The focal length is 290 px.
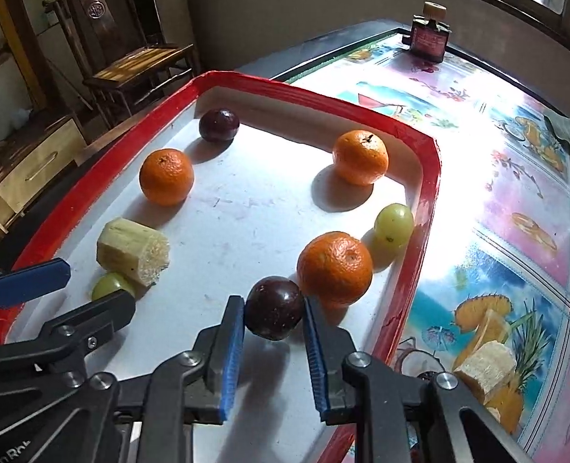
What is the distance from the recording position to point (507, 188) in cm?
19.7

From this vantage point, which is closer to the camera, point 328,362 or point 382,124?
point 328,362

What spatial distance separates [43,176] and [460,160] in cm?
170.5

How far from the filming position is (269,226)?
17.3cm

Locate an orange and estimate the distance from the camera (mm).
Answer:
[335, 266], 127 mm

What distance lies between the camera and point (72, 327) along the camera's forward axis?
0.082 metres

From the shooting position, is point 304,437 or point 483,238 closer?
point 304,437

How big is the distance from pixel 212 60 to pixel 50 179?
124.8 cm

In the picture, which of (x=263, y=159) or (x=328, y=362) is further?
(x=263, y=159)

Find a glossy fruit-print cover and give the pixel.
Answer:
(525, 214)

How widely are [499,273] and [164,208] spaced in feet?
0.752

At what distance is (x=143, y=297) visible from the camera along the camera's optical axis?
14.8 centimetres

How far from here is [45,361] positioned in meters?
0.064

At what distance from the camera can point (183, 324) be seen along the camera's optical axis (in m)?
0.141

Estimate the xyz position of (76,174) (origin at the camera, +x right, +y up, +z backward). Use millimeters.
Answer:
(-195, 54, -219)

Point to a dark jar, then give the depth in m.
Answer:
(428, 33), 0.310 m

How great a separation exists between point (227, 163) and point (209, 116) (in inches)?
1.56

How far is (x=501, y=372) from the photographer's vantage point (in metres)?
0.100

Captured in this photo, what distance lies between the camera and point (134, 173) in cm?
19.8

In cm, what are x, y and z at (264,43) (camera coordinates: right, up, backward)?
(-10.0, 102.7, -134.7)
